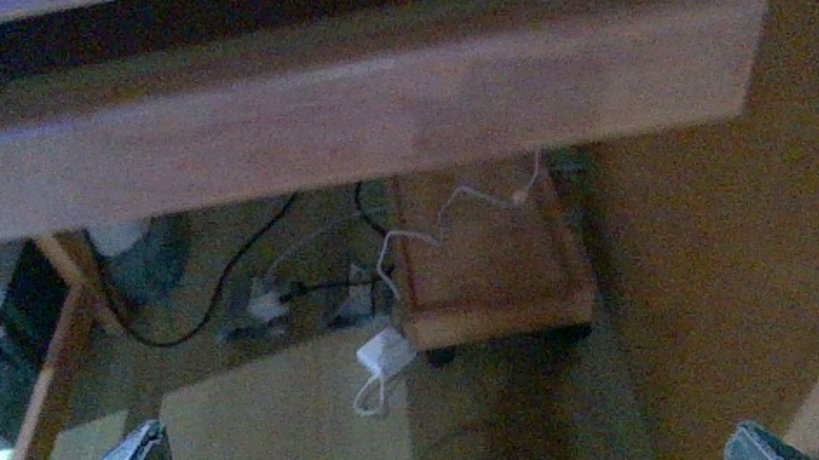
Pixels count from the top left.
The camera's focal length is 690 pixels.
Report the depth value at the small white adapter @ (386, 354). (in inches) ~41.8 in
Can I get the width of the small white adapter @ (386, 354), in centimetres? ~7.5 cm
